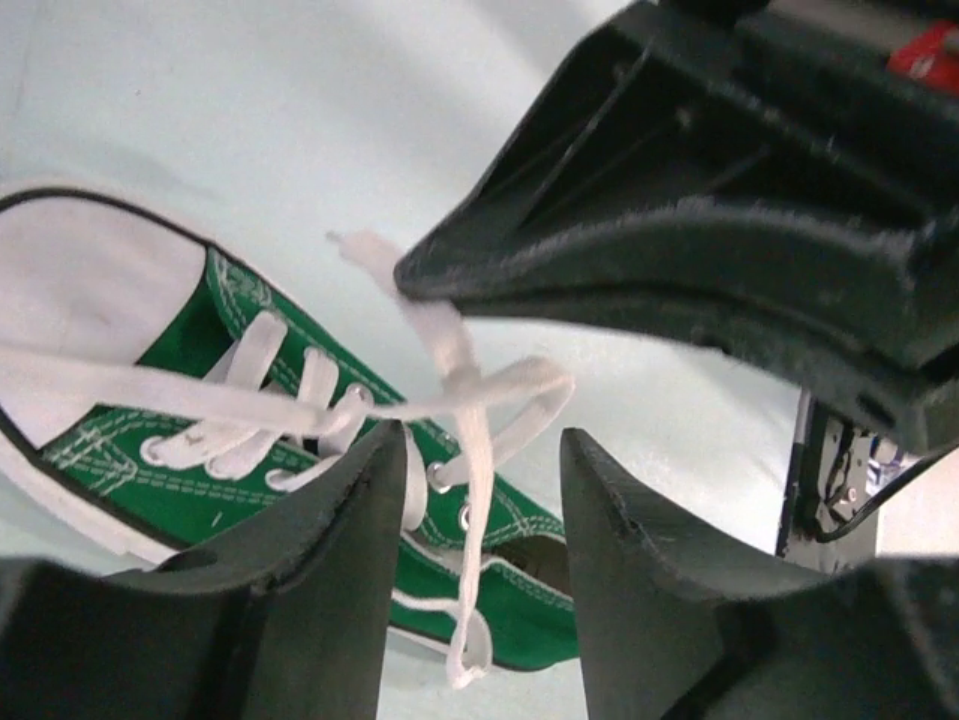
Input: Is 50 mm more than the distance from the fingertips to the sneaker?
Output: No
